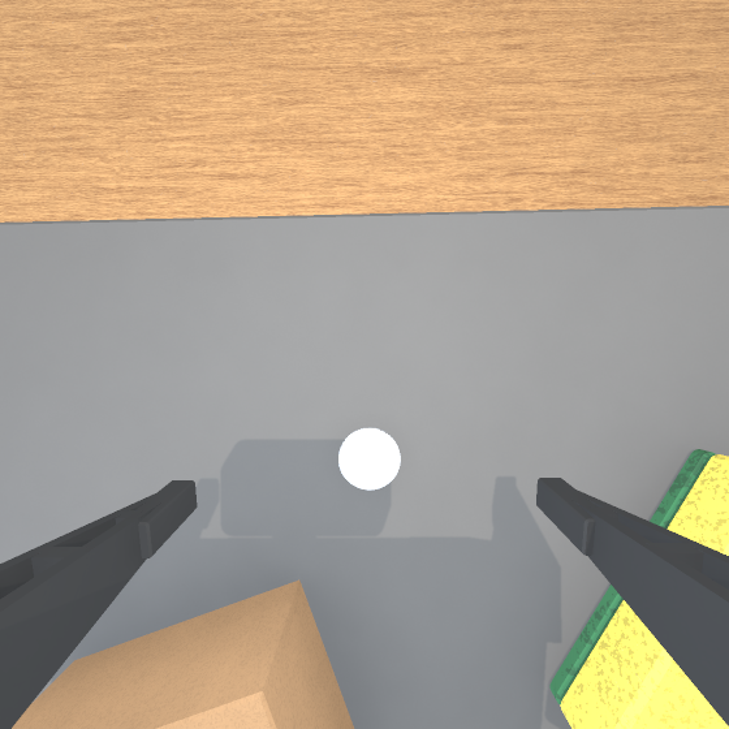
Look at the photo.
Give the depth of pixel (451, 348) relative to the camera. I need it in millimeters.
Approximately 127 mm.
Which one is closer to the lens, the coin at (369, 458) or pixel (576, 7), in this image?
Closer: the coin at (369, 458)
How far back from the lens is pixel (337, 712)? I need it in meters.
0.118 m.
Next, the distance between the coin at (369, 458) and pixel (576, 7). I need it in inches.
Close to 63.2 in.
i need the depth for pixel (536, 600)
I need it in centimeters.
It's roughly 12.6 cm from the lens.
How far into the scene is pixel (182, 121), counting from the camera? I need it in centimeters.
Looks like 101.8 cm.
